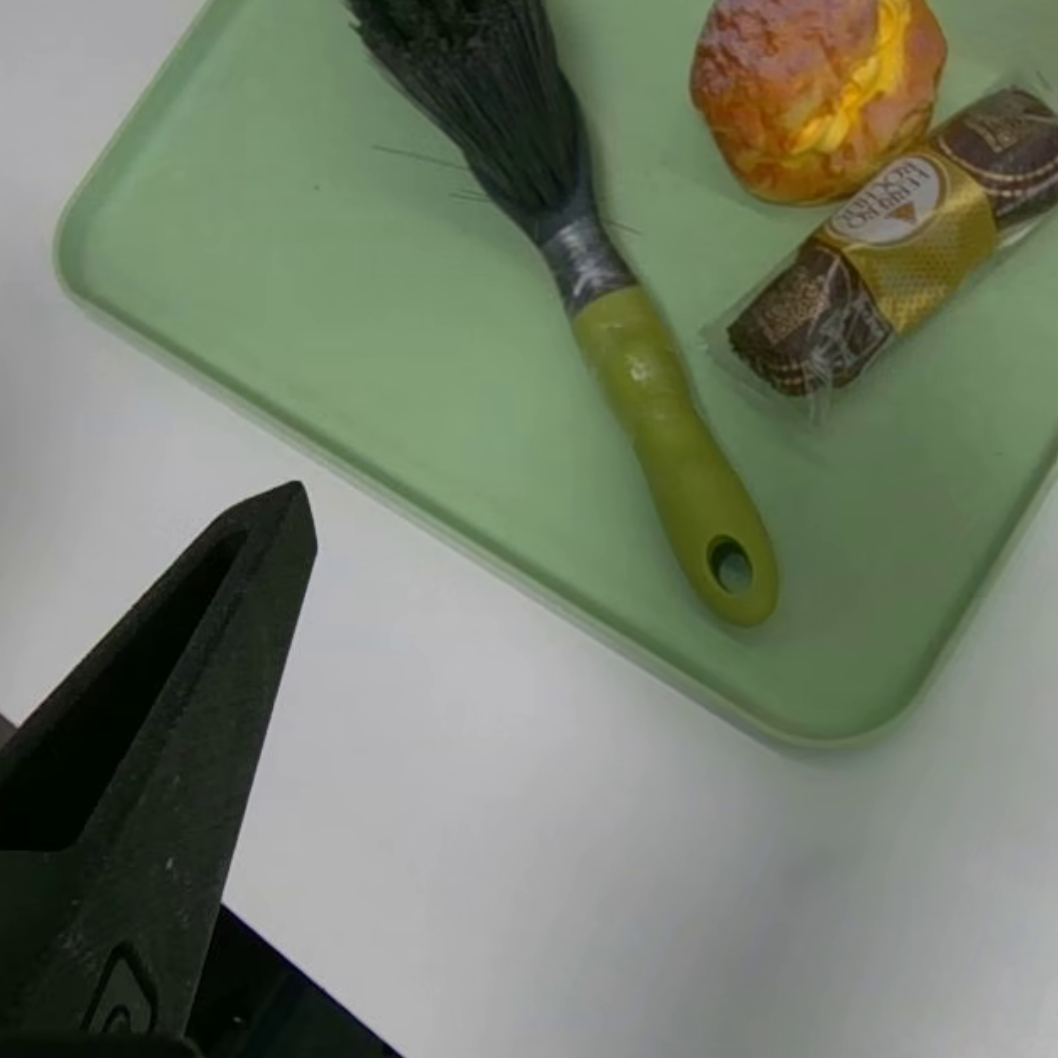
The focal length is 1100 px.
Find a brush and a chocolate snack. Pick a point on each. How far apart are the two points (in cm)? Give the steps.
Brush: pixel (448, 10), depth ≈ 31.8 cm
Chocolate snack: pixel (890, 255), depth ≈ 31.6 cm
Difference across the image ≈ 14.7 cm
Depth difference = 31.8 − 31.6 = 0.2 cm
Total distance = √(difference across the image² + depth difference²) = √(14.7² + 0.2²) = 14.7 cm
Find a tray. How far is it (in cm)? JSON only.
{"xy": [282, 242], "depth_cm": 41.6}
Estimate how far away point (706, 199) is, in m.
0.373
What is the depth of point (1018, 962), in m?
0.295
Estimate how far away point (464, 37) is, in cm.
31.4
